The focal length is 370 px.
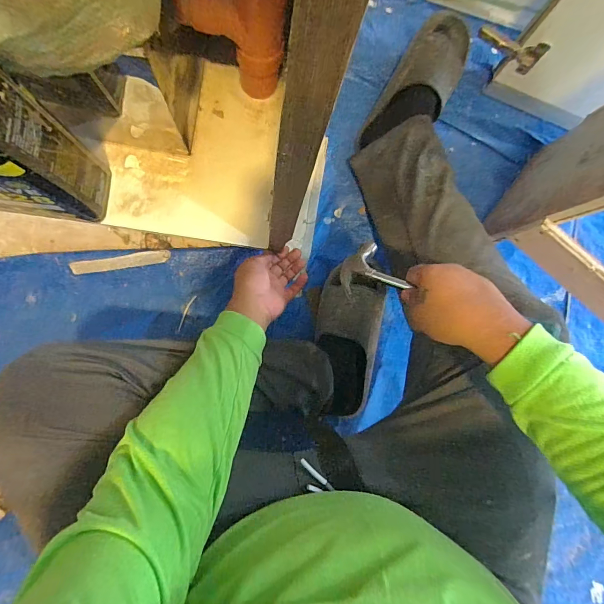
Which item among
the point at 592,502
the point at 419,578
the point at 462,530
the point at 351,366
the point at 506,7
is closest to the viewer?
the point at 419,578

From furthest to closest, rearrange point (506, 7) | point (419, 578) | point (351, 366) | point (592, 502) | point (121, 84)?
point (506, 7) → point (351, 366) → point (121, 84) → point (592, 502) → point (419, 578)

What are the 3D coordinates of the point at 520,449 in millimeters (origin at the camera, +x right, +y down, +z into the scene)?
(235, 159, 395)

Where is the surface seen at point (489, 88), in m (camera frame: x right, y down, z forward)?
(0.373, -0.426, 0.732)

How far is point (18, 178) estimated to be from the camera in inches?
14.71

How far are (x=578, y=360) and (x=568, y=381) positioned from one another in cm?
2.3

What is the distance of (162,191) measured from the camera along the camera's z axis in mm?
557

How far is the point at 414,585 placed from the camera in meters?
0.229

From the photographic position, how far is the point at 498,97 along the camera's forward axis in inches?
28.90

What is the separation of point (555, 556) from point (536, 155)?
78.8 cm

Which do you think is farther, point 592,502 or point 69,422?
point 69,422

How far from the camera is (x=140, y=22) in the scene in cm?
31.3

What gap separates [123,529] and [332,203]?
0.600 meters

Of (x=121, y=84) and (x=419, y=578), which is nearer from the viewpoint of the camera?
(x=419, y=578)

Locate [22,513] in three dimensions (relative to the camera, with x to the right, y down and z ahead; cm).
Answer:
(-25.8, 19.5, 33.9)

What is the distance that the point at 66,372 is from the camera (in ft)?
1.240

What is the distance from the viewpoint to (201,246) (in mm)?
678

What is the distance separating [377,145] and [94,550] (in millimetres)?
646

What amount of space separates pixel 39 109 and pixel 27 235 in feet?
1.145

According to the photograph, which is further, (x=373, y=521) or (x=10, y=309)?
(x=10, y=309)

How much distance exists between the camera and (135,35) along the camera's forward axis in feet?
1.040

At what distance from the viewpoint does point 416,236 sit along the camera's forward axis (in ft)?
1.845

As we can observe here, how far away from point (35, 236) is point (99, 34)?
0.454 metres
